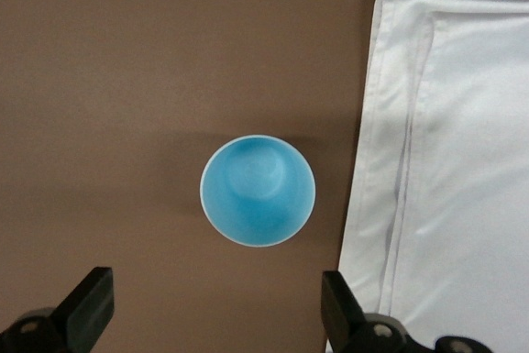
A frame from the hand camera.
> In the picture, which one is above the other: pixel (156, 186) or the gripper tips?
pixel (156, 186)
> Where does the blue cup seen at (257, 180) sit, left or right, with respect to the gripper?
right
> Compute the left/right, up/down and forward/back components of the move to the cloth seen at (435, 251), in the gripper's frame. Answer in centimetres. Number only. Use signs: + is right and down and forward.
[18.7, 4.1, 15.2]
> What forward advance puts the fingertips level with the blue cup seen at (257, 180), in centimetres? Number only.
15.8
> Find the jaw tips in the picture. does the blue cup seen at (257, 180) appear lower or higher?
higher
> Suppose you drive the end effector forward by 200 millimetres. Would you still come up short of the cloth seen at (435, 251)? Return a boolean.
false
